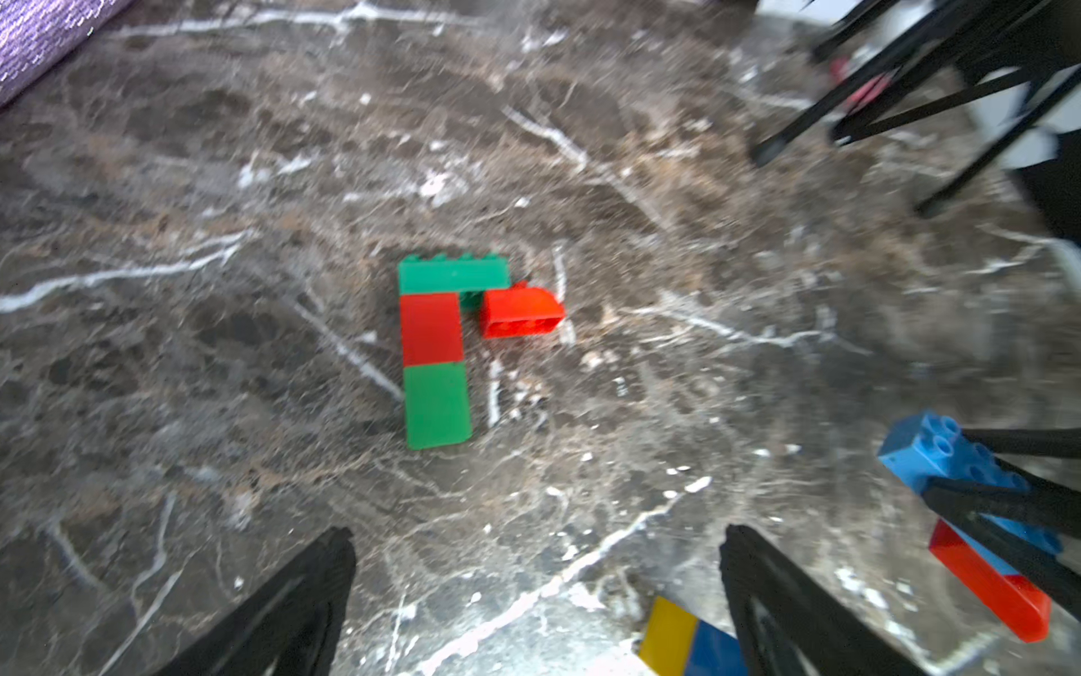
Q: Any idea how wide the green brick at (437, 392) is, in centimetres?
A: 3.2
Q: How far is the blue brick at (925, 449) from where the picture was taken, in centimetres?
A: 18.0
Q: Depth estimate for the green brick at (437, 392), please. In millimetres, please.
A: 198
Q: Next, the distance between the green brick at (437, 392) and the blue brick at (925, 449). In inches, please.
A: 9.4
